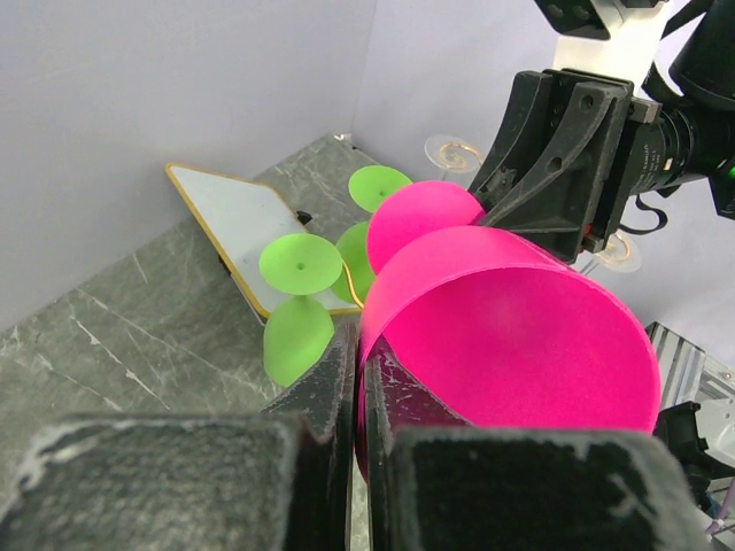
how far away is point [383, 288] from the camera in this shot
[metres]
Approximately 0.14 metres.
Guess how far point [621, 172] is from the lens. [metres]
Roughly 0.24 metres from the viewpoint.
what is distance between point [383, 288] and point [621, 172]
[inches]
7 inches
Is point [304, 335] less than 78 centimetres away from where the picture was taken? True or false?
True.
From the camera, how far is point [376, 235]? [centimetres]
About 27 centimetres.
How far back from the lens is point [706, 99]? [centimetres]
The depth is 25 centimetres.
